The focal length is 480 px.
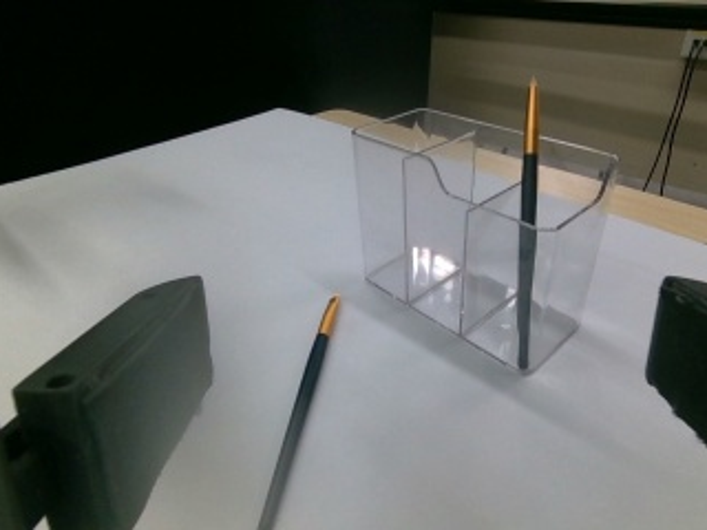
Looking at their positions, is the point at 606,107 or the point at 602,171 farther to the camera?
the point at 606,107

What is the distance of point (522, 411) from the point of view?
0.22 meters

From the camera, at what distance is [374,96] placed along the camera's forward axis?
4.224ft

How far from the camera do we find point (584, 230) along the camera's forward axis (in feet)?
0.68

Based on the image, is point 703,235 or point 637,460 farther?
point 703,235

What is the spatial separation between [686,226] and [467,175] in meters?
0.23

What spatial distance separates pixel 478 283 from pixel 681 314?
157 mm

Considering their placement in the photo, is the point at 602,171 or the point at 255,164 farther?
the point at 255,164

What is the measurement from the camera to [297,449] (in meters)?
0.21

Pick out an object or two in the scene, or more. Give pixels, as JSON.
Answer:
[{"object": "clear plastic organizer", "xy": [480, 226]}]

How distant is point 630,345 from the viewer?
248 mm

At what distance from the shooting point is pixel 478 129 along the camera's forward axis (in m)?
0.27

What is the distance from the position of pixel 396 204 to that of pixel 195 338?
192mm

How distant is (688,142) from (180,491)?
147.6 cm

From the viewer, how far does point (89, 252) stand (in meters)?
0.37

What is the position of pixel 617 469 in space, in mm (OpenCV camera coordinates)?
(109, 84, 190)

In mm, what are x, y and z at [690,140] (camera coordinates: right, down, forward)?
(901, -334, 1219)

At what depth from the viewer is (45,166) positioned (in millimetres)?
826
